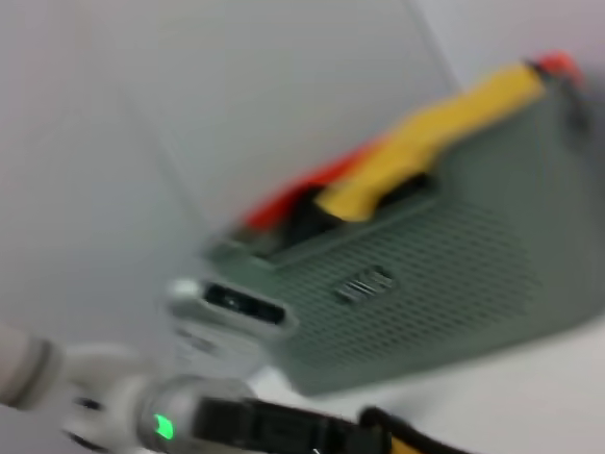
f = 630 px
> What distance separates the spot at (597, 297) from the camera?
50.4 centimetres
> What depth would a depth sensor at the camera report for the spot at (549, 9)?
63.5 centimetres
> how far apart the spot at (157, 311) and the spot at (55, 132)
23.7 centimetres
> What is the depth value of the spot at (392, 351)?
56.4 centimetres
